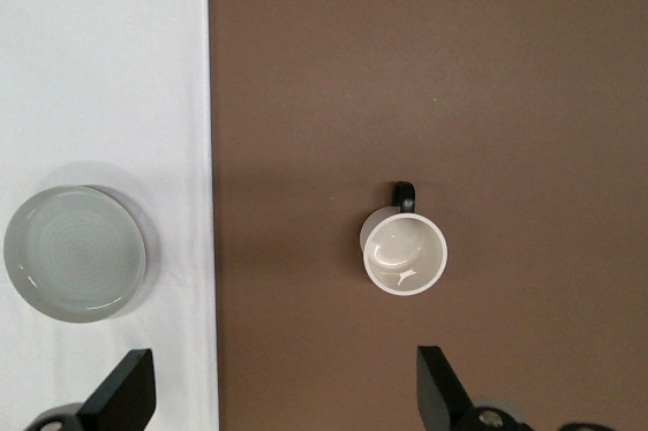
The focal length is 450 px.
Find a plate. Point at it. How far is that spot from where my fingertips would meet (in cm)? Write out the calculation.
Where the fingertips would meet: pixel (286, 355), depth: about 16.4 cm
Plate: pixel (73, 249), depth: about 58.6 cm
Forward = object depth - fingertip depth = 58.6 - 16.4 = 42.2 cm
Right of the fingertips: about -30.9 cm
Down from the fingertips: about 1.5 cm
Distance = sqrt(forward^2 + right^2 + down^2) = sqrt(42.2^2 + (-30.9)^2 + 1.5^2) = 52.3 cm
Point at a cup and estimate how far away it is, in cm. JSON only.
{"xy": [402, 246], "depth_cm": 58.1}
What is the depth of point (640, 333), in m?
0.60
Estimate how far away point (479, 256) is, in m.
0.59
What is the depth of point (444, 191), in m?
0.58
